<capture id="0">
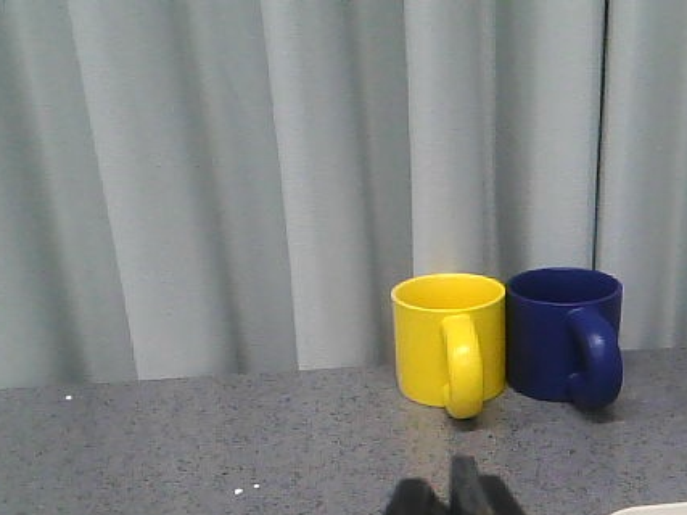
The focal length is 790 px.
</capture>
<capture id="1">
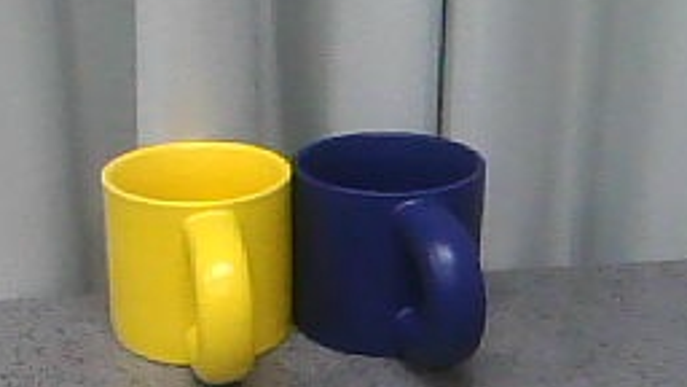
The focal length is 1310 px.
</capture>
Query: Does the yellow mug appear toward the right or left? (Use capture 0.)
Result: Right.
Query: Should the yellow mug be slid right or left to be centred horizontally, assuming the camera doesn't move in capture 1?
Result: Right.
